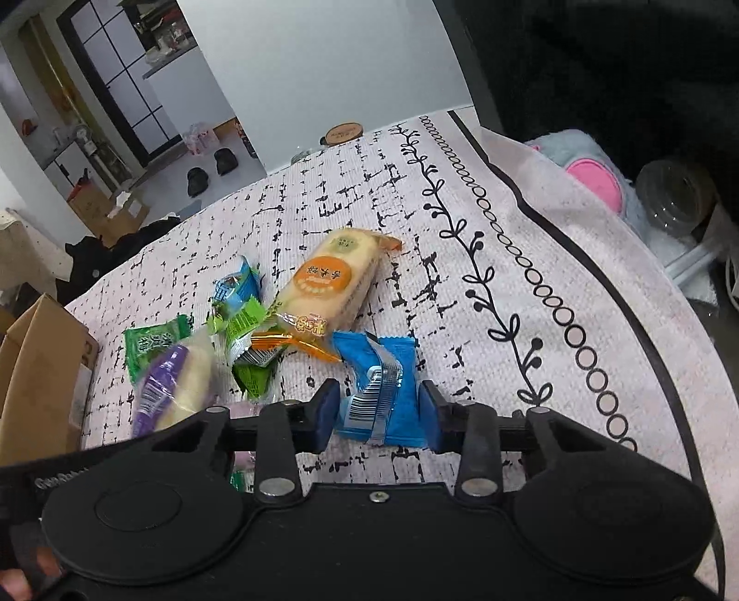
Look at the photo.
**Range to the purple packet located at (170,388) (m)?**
0.169 metres.

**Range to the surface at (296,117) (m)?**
1.131 metres.

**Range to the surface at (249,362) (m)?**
0.187 metres.

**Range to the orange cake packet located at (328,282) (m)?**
0.184 metres.

